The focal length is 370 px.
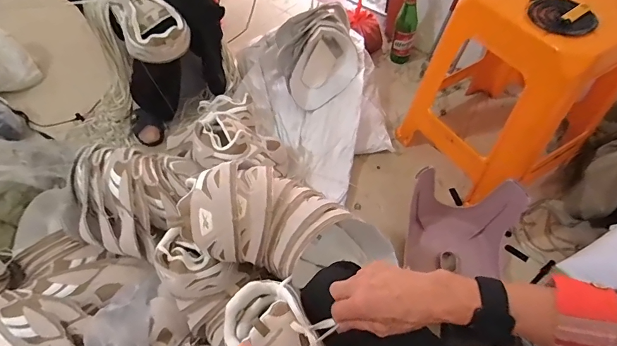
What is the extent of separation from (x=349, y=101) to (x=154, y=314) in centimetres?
75.9

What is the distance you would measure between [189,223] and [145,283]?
293 mm

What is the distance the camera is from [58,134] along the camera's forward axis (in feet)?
4.007

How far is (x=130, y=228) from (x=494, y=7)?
837 millimetres

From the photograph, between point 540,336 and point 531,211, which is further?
point 531,211

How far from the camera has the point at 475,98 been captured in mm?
1254

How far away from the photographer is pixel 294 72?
1.078 metres

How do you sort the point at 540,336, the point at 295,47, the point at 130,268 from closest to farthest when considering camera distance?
the point at 540,336 → the point at 130,268 → the point at 295,47

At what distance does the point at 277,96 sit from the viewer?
1131 mm

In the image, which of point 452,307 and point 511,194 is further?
point 511,194

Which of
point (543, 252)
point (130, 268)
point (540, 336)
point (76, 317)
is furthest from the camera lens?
point (543, 252)

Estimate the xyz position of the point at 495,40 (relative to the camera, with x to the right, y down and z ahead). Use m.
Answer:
(0.378, -0.267, 0.740)

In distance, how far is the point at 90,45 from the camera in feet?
4.740

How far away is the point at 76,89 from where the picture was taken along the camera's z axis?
1.326m

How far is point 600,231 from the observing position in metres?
0.990

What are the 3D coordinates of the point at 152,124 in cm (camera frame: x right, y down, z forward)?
(-50.3, -15.5, 118.0)

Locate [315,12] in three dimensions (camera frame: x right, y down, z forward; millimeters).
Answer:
(23, -510, 1167)

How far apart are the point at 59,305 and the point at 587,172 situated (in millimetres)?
1306

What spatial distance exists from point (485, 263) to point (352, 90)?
0.608 m

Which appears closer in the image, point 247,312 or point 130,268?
point 247,312

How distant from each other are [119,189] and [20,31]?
194.6 cm

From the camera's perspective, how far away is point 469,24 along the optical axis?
2.539ft

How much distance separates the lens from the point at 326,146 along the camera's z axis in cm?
107.1
